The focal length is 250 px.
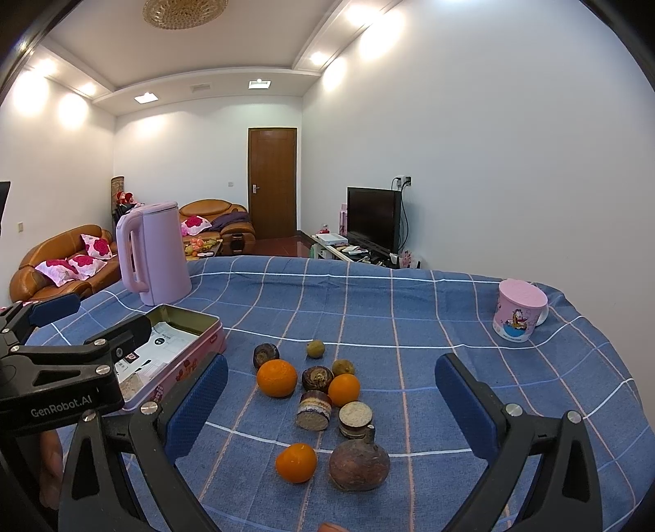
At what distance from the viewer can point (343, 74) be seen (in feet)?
7.270

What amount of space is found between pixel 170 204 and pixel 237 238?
293.1 cm

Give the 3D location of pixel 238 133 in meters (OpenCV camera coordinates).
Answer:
(-1.591, -2.567, 3.594)

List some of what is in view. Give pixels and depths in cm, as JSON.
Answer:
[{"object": "table", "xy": [409, 311], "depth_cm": 45.9}, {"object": "pink tin", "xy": [180, 360], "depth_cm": 25.5}]

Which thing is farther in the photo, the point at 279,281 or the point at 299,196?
the point at 299,196

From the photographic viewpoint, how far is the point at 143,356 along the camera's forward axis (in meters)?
0.299

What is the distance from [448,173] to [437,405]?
142.5 centimetres

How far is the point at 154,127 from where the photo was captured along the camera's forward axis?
2.938m

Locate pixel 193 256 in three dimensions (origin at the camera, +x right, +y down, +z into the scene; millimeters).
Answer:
(-1200, -221, 1967)

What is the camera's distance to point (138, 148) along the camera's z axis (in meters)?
2.950

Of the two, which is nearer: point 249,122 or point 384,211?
point 384,211

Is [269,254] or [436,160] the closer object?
[436,160]

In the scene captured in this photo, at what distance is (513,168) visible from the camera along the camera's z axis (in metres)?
0.868

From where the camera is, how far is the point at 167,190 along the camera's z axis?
11.266 feet

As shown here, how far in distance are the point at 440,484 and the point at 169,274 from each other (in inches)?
22.95

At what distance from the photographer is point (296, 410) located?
24.9cm

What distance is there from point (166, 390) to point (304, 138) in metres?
4.481

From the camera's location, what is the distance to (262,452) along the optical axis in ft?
0.634
